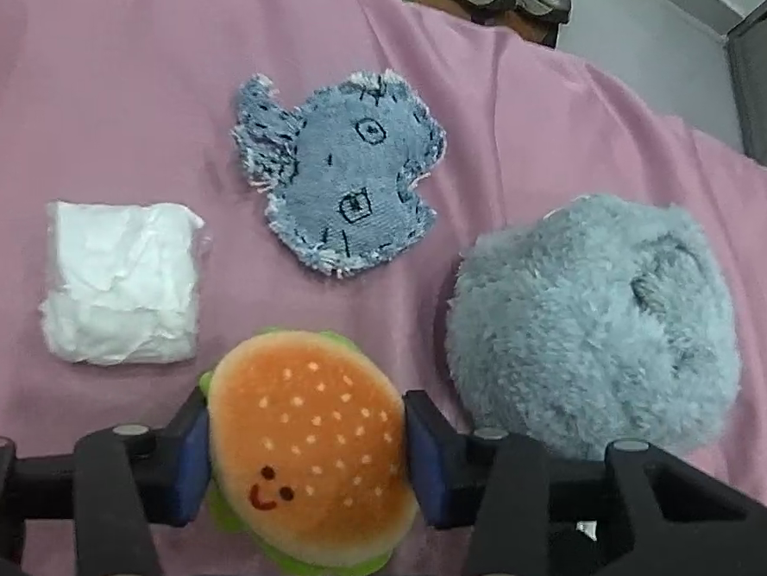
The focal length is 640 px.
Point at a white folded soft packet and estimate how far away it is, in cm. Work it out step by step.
Location: (122, 281)
Opposite edges: (116, 365), (124, 206)
Span in pixels = sqrt((124 - 116)^2 + (365 - 206)^2) = 159 px
Real span ≈ 4.1 cm
Depth = focal length * real span / span in pixels = 640 * 4.1 / 159 = 16.5 cm
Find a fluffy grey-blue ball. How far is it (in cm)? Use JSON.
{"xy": [592, 326], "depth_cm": 14.9}
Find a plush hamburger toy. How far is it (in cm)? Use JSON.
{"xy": [310, 457], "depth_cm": 12.6}
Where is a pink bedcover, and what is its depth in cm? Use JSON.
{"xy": [17, 64], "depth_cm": 19.3}
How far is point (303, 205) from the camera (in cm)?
19.1
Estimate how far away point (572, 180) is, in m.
0.232
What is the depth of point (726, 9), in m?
1.098
